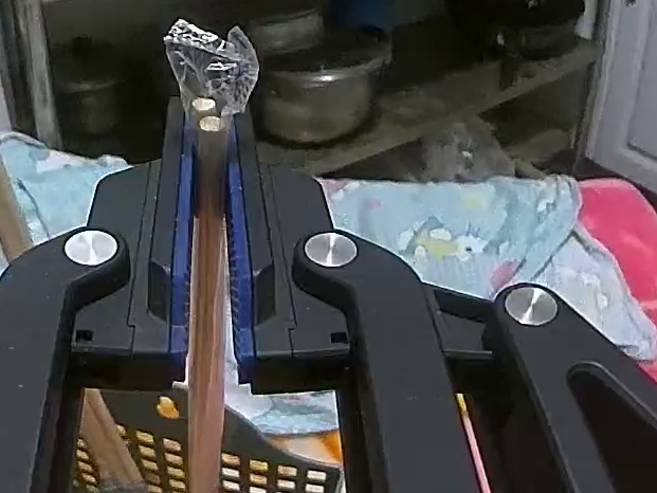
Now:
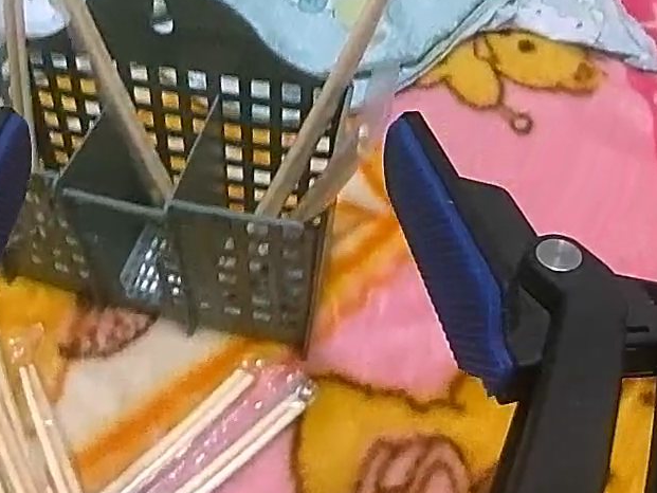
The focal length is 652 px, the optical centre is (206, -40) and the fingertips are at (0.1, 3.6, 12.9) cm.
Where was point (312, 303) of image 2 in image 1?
out of view
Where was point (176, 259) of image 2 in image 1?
out of view
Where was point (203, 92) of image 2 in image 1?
[205, 460]
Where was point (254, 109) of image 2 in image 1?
[251, 476]
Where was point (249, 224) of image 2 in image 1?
out of view
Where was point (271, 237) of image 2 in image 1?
out of view
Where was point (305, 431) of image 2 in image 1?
out of view
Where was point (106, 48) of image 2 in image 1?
[113, 416]
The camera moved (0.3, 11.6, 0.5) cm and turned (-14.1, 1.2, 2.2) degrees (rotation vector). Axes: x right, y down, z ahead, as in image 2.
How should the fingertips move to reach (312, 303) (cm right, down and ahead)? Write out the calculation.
Match in image 1: out of view, so can't triangulate
Estimated depth ≈ 24.7 cm
Right of the camera ≈ 4.5 cm
Down from the camera ≈ 14.6 cm
From the fingertips = (right, down, depth) − fingertips = (4.5, 14.6, 24.7) − (0.1, 3.6, 12.9) = (4.4, 11.0, 11.8) cm
Is that point where the fingertips would close? no
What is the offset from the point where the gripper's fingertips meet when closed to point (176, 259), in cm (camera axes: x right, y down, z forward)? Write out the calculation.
Match in image 1: out of view, so can't triangulate
Estimated depth ≈ 25.8 cm
Right of the camera ≈ -1.3 cm
Down from the camera ≈ 12.8 cm
From the fingertips = (right, down, depth) − fingertips = (-1.3, 12.8, 25.8) − (0.1, 3.6, 12.9) = (-1.4, 9.2, 12.9) cm
Is that point where the fingertips would close? no
